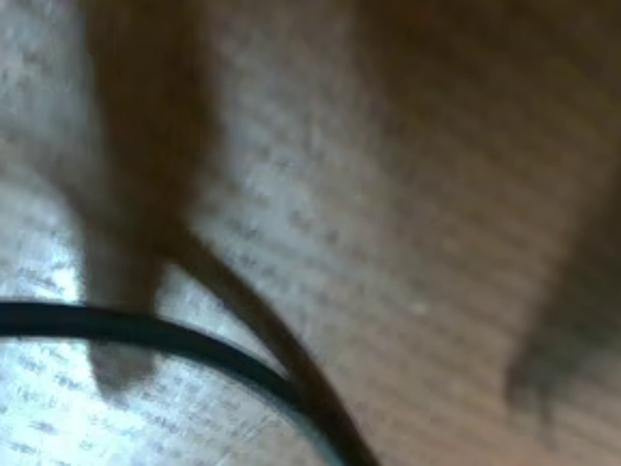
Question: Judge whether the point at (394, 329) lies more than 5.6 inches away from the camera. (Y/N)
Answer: N.

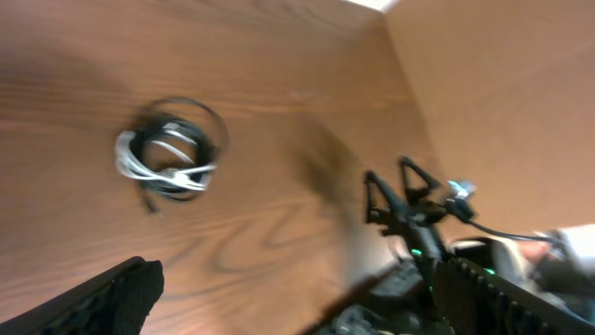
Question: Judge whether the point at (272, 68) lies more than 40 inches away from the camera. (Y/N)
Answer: N.

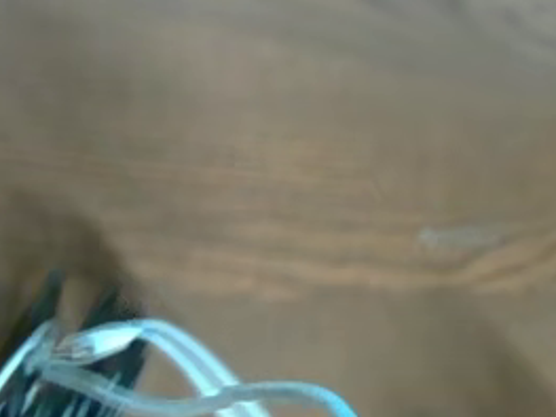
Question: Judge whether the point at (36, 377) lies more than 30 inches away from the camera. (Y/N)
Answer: N.

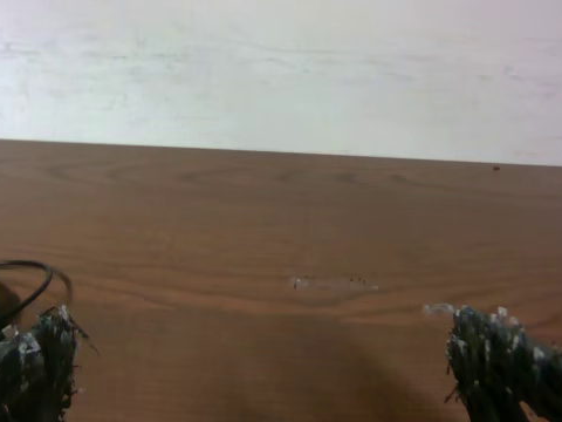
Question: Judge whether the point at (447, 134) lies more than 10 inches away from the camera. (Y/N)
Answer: Y.

